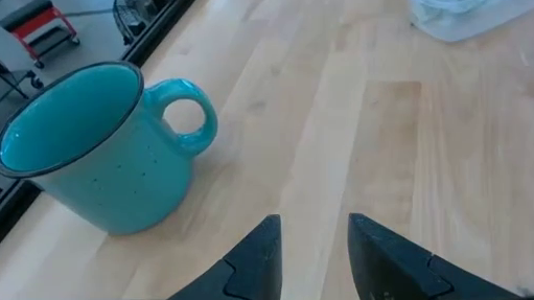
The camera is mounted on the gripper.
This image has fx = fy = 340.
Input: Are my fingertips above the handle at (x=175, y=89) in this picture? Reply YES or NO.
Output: NO
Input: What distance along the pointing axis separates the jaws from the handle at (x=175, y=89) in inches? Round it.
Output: about 6 inches
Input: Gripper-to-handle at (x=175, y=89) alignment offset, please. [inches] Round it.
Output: left: 4 inches, up: 1 inch
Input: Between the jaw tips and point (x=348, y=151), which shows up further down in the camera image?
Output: the jaw tips
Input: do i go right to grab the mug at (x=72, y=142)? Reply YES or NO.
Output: NO
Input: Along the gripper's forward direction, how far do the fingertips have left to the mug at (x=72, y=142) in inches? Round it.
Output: about 7 inches
